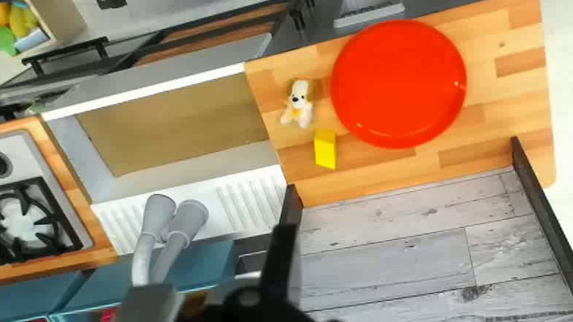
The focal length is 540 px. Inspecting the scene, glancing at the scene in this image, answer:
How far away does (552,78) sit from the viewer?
1281mm

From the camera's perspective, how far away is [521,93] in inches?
27.39

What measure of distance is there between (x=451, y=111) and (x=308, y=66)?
20.2 cm

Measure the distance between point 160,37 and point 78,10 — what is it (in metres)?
0.248

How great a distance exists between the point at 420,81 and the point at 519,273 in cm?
27.8

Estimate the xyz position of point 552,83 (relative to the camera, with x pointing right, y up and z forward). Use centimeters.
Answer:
(66.7, 19.7, 128.7)

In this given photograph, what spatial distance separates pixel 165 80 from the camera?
0.810 meters

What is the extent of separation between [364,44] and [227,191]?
316 millimetres

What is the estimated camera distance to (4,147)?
85.7cm

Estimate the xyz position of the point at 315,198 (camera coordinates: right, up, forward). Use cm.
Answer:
(4.5, -5.8, 82.8)

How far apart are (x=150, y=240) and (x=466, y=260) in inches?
15.00

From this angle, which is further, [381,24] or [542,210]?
[381,24]

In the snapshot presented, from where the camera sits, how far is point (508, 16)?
65.6 centimetres

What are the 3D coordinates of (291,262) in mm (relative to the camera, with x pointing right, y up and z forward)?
(1, -24, 129)

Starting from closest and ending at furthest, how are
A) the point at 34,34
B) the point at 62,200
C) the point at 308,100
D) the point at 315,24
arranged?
the point at 308,100
the point at 315,24
the point at 62,200
the point at 34,34

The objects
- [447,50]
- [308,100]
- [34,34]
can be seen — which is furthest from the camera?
[34,34]

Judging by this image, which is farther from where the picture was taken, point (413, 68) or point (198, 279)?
point (198, 279)

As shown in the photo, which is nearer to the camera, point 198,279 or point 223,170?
point 198,279

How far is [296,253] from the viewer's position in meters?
0.136

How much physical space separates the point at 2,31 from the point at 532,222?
3.716ft

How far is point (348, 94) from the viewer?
0.726m

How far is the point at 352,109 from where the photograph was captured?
2.408 feet

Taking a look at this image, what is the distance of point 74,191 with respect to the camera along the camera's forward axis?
895mm
